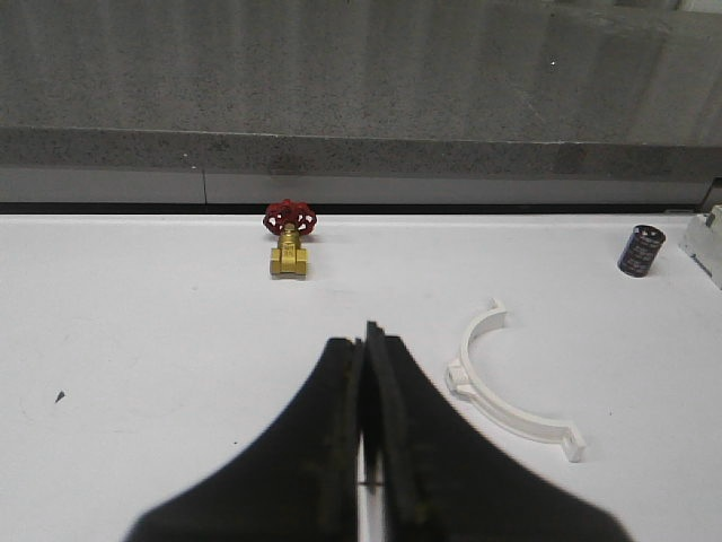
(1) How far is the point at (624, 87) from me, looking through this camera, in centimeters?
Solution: 69.9 cm.
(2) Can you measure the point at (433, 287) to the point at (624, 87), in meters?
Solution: 0.394 m.
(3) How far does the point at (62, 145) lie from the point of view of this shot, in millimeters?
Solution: 513 mm.
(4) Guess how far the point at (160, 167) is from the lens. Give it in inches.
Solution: 21.4 in.
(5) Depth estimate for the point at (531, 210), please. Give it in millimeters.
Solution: 640 mm.
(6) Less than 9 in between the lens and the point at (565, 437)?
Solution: No.
